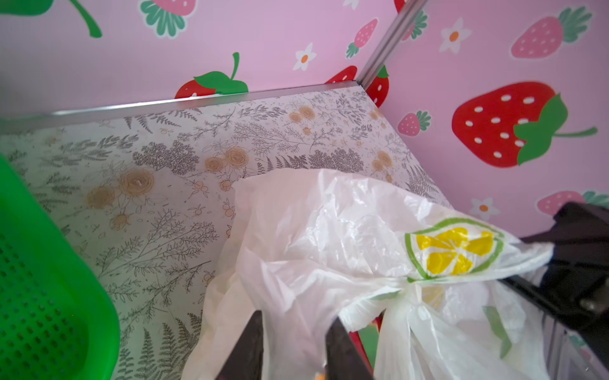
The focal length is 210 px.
Relative to the camera, pixel (221,234) sits at a depth of 30.5cm.
Pixel (59,189) is at a depth of 25.7cm.
The camera is separated from pixel (424,167) by 63.4cm.
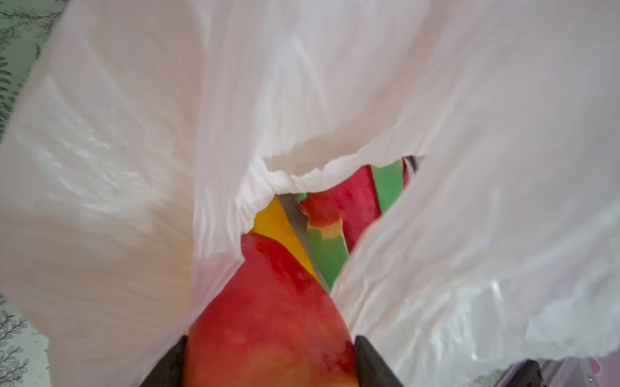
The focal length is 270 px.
Relative to the camera, pixel (383,355) sits at a depth of 12.3cm.
Pixel (312,337) is at a depth of 7.8cm.
The camera is separated from pixel (352,331) by 10.6cm.
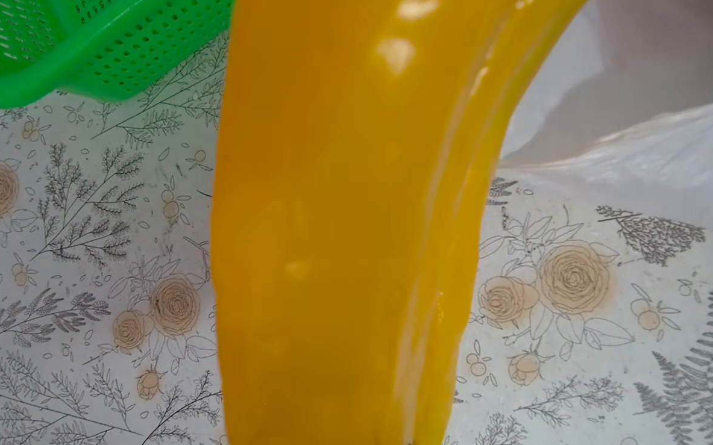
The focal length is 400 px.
Relative to the camera, pixel (113,121) sits at a depth of 30.1cm.
Pixel (65,267) is at a depth of 29.6cm.
The camera is separated from pixel (582,289) by 24.5cm.
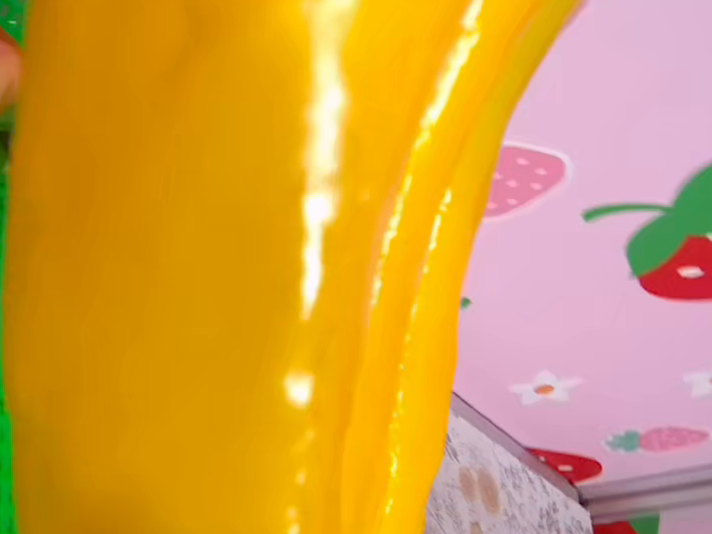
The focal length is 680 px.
Relative to the camera, pixel (591,193) sits at a depth of 50.2cm.
Pixel (455,480) is at a depth of 60.3cm.
The camera is separated from pixel (696,227) by 53.7cm.
